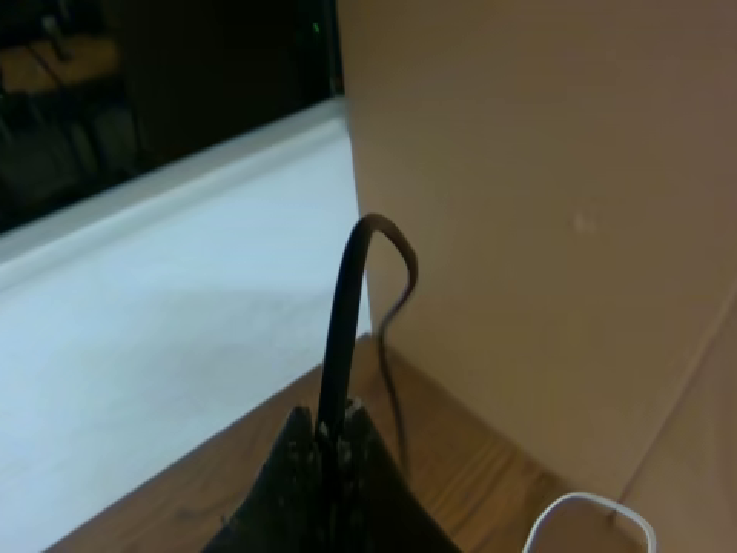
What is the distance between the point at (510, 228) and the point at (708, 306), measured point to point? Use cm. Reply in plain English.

The distance is about 16.9 centimeters.

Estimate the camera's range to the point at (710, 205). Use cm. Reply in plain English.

Looks like 35.1 centimeters.

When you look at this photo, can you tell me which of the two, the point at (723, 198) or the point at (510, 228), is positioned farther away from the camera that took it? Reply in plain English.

The point at (510, 228).

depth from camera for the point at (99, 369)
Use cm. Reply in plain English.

It's about 52.4 centimeters away.

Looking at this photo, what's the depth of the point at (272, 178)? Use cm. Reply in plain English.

The camera is 58.0 centimeters from the point at (272, 178).

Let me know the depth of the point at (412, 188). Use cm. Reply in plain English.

Somewhere near 57.6 centimeters.

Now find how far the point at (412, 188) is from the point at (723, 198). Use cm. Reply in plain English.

The distance is about 29.7 centimeters.

